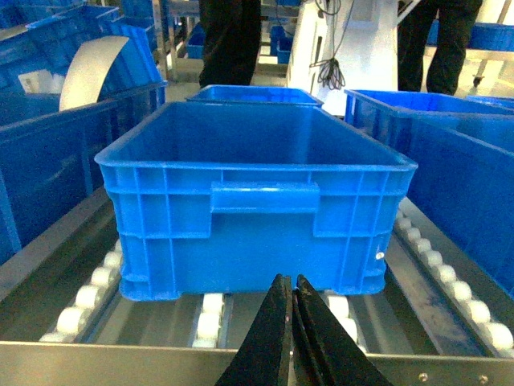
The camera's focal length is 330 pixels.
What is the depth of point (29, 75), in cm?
71.7
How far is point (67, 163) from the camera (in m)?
0.53
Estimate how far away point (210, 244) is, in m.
0.34
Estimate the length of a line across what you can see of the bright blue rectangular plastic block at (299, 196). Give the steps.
Real span ≈ 29.4 cm
Edges: (114, 202), (404, 193)
Apparent span = √((404 - 114)² + (202 - 193)²) = 290 px
